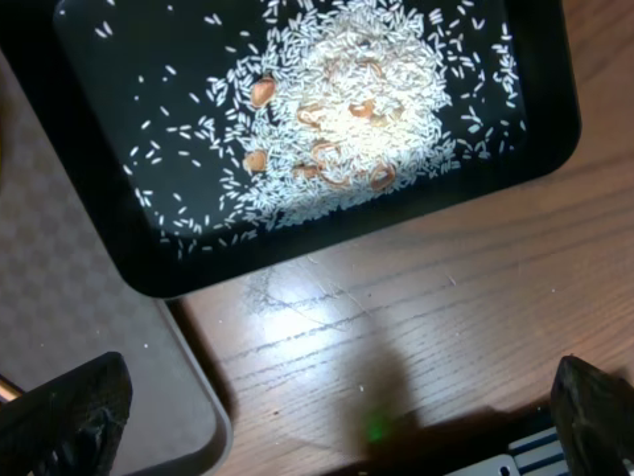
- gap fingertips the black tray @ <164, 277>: 20.9 centimeters
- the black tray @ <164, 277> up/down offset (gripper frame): 6.6 centimeters down
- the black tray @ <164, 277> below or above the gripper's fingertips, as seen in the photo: above
